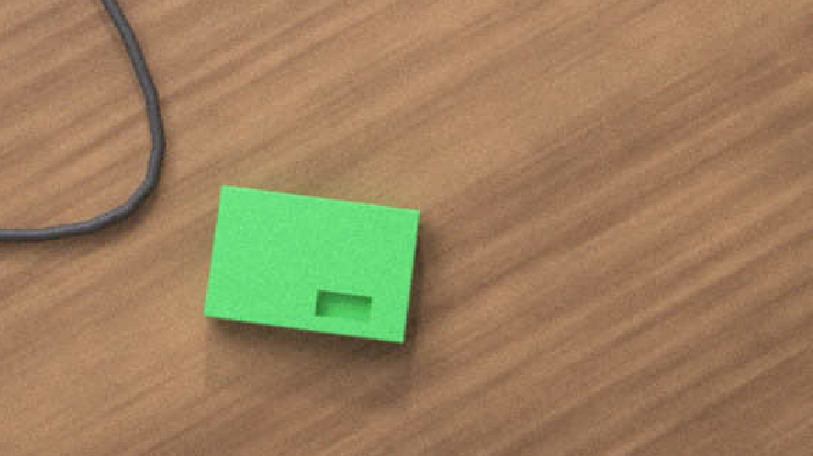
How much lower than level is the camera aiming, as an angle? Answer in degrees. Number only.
87
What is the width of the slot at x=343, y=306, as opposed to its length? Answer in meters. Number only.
0.01
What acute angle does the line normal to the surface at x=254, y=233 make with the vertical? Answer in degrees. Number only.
0
